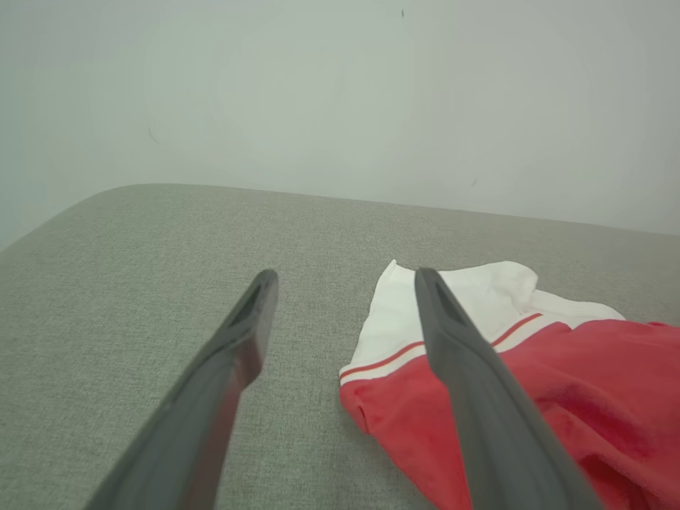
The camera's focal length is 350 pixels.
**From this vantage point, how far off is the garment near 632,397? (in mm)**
172 mm from the camera.

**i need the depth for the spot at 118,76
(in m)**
Depth: 0.567 m.

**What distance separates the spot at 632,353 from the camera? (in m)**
Its depth is about 0.194 m.

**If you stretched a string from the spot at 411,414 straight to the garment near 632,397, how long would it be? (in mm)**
They're about 121 mm apart.

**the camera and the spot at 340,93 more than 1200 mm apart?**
No.

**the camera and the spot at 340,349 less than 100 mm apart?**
No.

